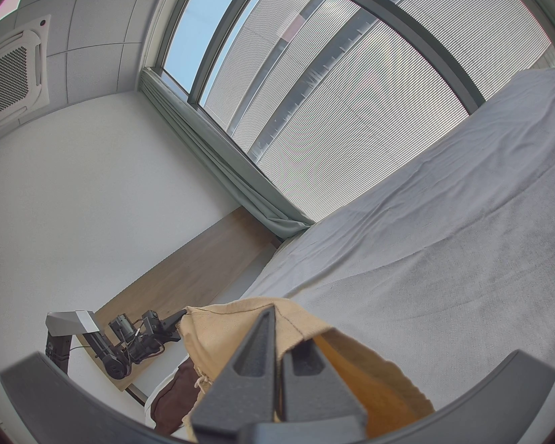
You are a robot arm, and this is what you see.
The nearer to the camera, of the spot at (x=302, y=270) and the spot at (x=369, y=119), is the spot at (x=302, y=270).
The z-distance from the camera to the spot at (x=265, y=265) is 130.0 cm.
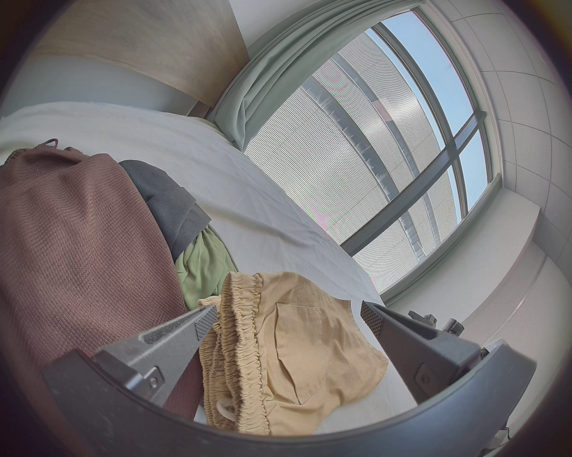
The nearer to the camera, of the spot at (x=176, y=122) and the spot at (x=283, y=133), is the spot at (x=176, y=122).
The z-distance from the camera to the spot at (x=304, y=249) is 53.5 cm.
